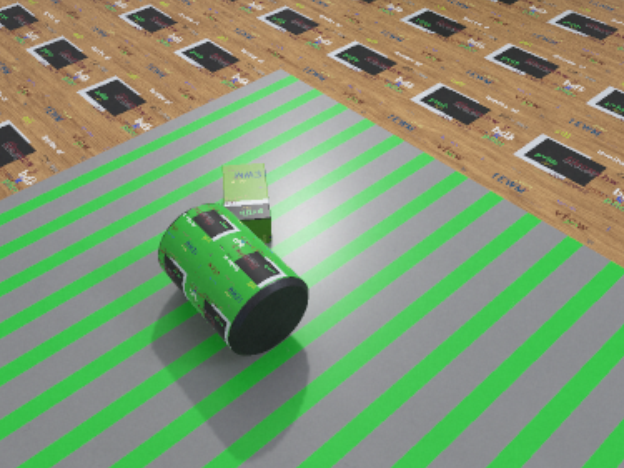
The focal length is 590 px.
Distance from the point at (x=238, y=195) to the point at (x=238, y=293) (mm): 153 millimetres
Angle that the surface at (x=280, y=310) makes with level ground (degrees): 90 deg
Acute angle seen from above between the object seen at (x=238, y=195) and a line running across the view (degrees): 83 deg
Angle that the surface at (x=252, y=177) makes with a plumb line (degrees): 90 deg
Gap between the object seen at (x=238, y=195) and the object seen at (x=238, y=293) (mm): 7 millimetres
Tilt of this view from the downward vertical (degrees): 46 deg
